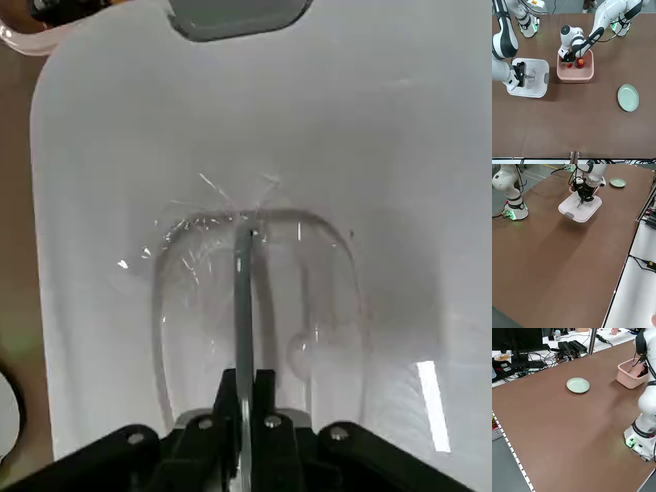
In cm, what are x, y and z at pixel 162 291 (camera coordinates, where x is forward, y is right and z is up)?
(19.3, -4.0, -2.2)

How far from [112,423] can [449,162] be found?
7.73 inches

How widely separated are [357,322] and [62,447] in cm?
15.9

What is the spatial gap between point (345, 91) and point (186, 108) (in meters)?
0.072

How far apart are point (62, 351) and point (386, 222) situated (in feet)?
0.548

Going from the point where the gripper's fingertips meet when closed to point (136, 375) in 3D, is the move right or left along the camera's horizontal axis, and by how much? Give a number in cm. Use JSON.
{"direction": "left", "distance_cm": 5.5}

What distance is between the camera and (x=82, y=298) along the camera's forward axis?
20.1 cm

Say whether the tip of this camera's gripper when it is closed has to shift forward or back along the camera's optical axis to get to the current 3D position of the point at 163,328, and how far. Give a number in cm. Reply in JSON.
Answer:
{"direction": "forward", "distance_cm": 3.7}

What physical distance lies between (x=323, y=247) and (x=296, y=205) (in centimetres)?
2.2

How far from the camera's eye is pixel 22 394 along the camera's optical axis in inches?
22.19

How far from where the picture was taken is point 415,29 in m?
0.157

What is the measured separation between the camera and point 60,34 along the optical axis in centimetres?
31.5

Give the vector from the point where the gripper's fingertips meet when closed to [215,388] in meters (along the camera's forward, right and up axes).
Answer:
(0.028, -0.016, -0.010)

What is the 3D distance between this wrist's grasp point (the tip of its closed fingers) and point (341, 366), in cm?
4.4

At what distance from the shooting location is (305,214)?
177 mm

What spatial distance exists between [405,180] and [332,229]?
0.037m

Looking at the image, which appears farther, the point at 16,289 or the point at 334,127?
the point at 16,289

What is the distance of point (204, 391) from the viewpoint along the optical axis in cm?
18.6

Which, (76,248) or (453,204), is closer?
(453,204)

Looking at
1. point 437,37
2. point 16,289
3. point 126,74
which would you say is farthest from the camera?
point 16,289

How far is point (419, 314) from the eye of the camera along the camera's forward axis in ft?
0.544

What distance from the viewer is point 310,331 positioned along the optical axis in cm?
17.7

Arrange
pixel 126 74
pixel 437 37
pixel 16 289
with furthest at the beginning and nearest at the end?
pixel 16 289
pixel 126 74
pixel 437 37

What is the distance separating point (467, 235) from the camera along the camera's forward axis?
0.159 metres

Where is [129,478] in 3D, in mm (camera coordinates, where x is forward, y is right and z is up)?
(97, -28, -56)

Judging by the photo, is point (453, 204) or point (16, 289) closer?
point (453, 204)

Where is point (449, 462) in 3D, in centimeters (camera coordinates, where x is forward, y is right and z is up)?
(16.3, 8.8, -9.3)
